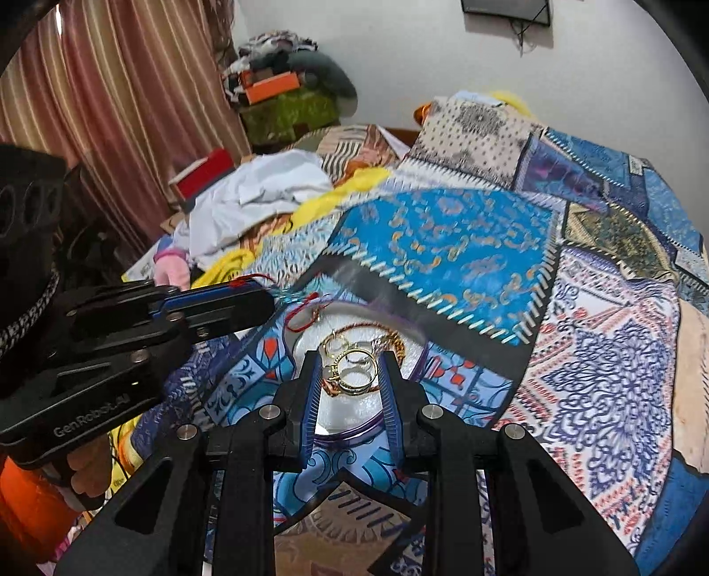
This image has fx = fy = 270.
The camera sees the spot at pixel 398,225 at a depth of 0.269 m.
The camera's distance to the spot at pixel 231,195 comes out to 0.692 m.
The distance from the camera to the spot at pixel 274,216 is 0.630 m.
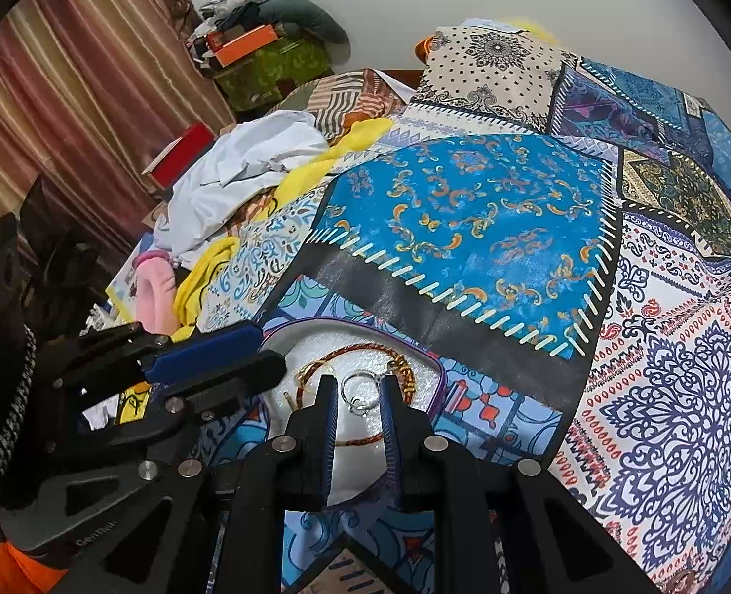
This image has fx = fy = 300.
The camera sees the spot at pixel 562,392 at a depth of 0.136 m.
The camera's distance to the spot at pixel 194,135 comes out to 0.863 m.
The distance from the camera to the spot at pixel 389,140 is 0.414 m.
